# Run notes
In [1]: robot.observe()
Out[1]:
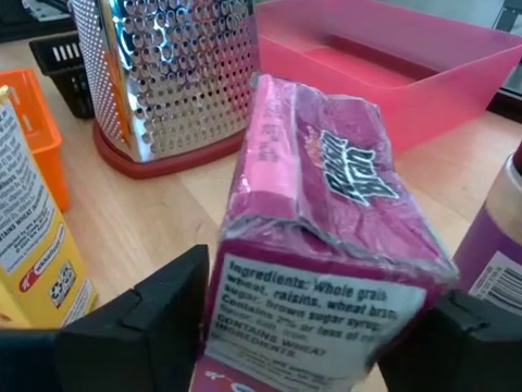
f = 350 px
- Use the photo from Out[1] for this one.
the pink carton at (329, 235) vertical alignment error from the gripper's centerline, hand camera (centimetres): up by 2.7
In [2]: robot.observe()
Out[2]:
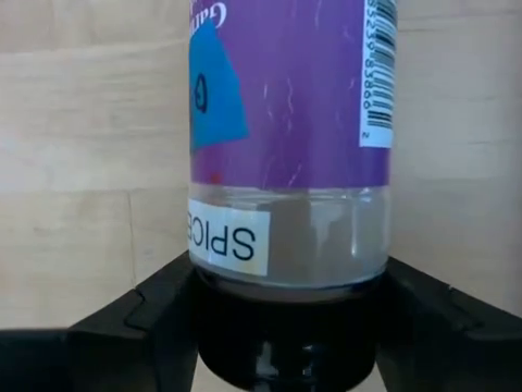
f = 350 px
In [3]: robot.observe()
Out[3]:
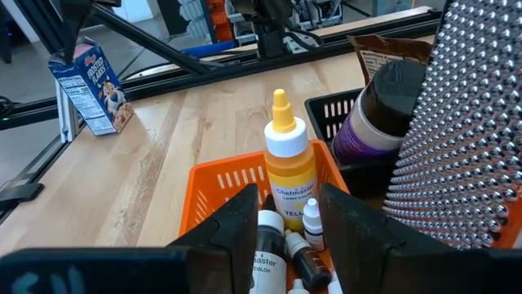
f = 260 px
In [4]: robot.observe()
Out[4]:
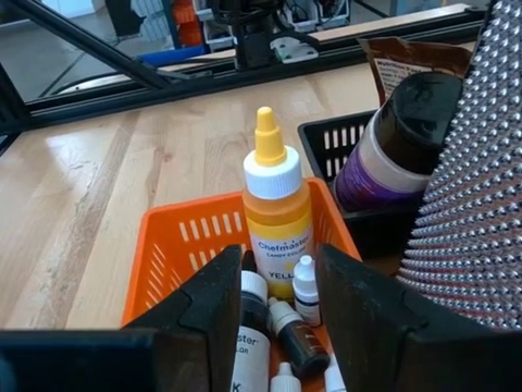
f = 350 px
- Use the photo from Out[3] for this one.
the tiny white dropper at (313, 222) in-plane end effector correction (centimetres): right by 2.4, then down by 5.5
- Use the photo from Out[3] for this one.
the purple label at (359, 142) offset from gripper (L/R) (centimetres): right by 6.0
